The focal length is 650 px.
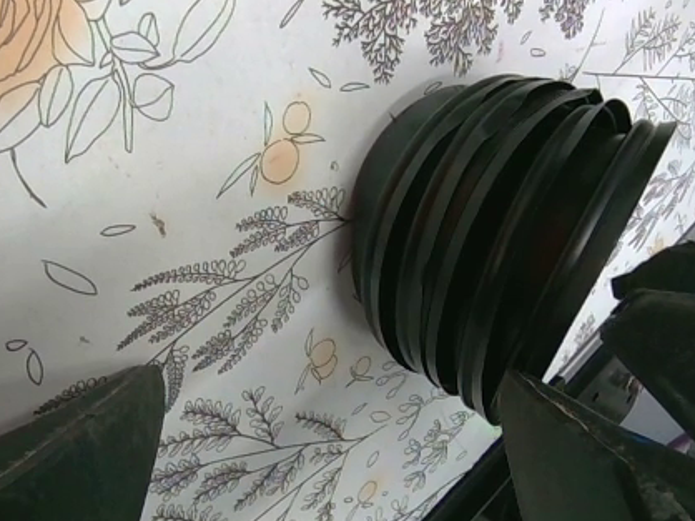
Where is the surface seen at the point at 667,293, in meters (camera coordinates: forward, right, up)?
(0.121, 0.059, -0.006)

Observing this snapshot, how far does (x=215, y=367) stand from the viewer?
162mm

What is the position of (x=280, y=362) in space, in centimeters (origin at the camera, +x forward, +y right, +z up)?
(17.8, -1.9, -2.8)

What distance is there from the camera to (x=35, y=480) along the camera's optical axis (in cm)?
8.5

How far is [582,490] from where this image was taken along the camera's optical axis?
0.10 m

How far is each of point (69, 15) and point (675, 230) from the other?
0.34 m

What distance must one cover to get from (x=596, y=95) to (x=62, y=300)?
135 mm

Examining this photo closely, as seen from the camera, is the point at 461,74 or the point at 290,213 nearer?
the point at 290,213

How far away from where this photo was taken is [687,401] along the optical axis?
0.12 m

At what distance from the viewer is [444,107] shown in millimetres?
166

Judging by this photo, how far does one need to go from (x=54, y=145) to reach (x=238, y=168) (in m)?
0.04

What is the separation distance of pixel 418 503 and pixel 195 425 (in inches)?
5.08

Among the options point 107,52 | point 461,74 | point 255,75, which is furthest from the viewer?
point 461,74

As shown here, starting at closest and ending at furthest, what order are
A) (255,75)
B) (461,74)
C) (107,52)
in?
(107,52), (255,75), (461,74)

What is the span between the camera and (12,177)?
116mm

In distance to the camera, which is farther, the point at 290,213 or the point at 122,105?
the point at 290,213

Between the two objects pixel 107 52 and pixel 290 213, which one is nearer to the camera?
pixel 107 52

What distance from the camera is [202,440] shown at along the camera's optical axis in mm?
167

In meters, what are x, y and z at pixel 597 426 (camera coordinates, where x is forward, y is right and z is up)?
(0.104, 0.040, -0.027)

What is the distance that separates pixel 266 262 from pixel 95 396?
2.32 inches

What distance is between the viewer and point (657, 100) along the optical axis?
295 millimetres

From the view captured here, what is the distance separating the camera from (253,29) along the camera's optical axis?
0.14 metres

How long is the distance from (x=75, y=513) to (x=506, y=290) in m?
0.10
